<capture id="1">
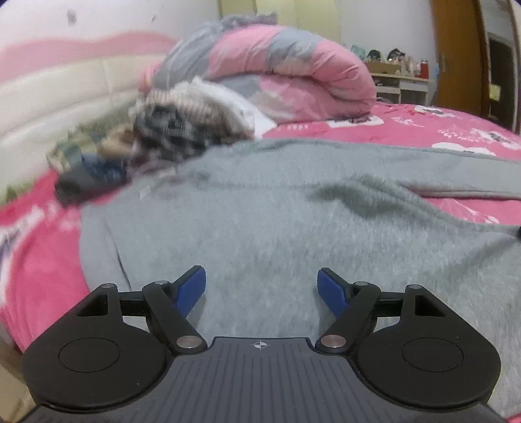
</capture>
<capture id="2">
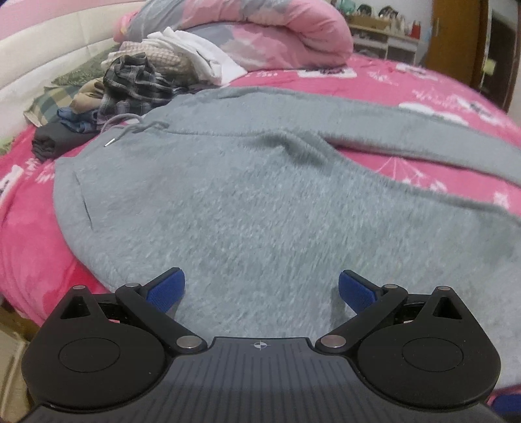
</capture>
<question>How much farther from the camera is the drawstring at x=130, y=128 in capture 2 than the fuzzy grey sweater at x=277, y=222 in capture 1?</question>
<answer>10.1 centimeters.</answer>
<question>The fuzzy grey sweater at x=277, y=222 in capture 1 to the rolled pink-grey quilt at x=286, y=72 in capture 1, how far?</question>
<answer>59.1 centimeters.</answer>
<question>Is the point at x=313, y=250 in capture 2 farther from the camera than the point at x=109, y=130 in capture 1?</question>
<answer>No.</answer>
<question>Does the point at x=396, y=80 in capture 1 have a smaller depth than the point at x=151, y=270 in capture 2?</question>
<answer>No.</answer>
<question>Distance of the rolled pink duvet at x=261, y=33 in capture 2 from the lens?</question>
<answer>57.0 centimeters.</answer>
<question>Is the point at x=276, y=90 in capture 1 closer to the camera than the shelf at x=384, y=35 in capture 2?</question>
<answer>Yes.</answer>
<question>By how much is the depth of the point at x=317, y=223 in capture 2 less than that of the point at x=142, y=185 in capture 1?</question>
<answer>11.8 centimeters.</answer>
